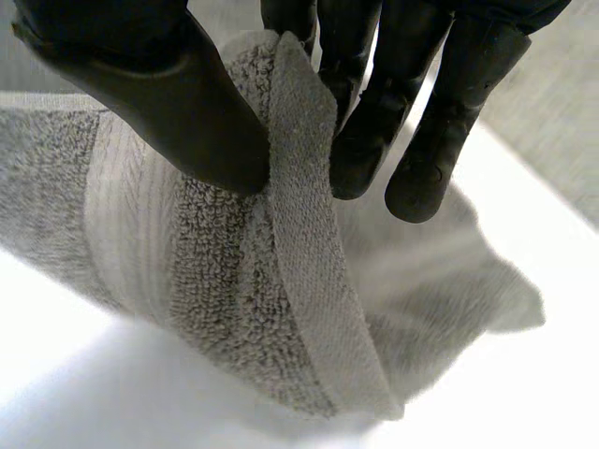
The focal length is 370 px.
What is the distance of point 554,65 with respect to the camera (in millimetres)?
486

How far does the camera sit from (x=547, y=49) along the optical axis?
0.485 meters

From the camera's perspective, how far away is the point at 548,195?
513mm

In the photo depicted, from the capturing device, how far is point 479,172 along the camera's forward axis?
469mm

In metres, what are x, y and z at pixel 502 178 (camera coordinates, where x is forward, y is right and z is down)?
(0.483, 0.271, -0.057)

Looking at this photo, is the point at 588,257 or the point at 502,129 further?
the point at 502,129

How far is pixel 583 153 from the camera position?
0.498 meters

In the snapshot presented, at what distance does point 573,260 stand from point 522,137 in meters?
0.198

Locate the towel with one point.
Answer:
[291,187]

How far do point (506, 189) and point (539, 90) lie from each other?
0.523 ft

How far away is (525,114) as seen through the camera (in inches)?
20.68

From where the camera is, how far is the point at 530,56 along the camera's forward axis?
1.639 ft

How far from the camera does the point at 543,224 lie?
45.5 cm

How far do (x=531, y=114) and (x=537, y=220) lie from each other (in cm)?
16.7

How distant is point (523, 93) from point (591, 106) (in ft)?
0.269

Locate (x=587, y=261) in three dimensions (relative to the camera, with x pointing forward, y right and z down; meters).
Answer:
(0.447, 0.357, 0.049)
